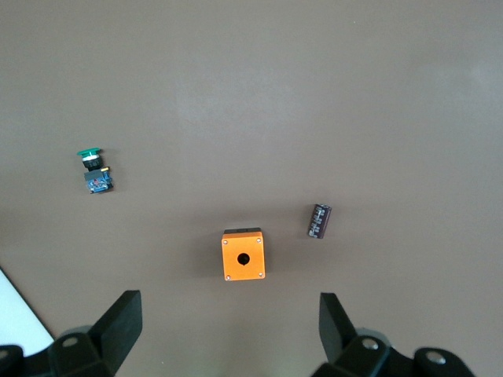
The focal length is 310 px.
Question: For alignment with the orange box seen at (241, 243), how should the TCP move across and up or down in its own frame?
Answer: Shift 0.6 centimeters left and 7.8 centimeters down.

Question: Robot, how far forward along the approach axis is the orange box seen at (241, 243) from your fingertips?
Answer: That'd be 36.3 centimeters.

